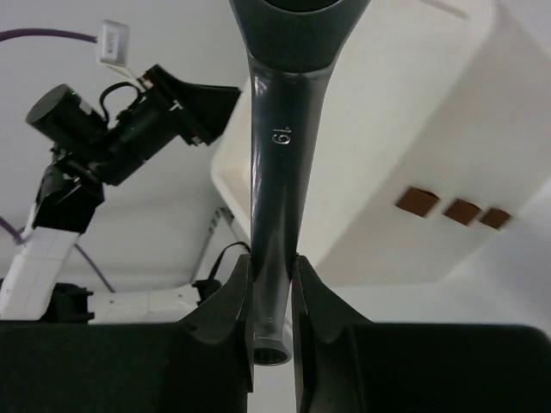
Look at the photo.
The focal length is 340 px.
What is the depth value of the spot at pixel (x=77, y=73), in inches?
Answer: About 25.8 in.
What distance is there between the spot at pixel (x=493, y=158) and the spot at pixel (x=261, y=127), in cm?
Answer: About 27.7 cm.
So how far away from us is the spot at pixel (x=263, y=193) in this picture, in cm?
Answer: About 10.3 cm.
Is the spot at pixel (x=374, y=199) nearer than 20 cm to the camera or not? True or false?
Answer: False.
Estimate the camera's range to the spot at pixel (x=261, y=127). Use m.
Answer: About 0.089 m.
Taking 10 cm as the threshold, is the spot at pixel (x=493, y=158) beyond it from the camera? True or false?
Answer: True.
